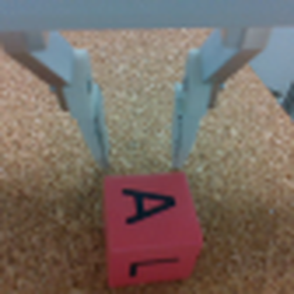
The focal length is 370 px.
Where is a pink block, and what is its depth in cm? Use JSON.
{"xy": [152, 232], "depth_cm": 14.0}
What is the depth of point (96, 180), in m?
0.196
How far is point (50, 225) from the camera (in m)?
0.174
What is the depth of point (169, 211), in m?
0.147
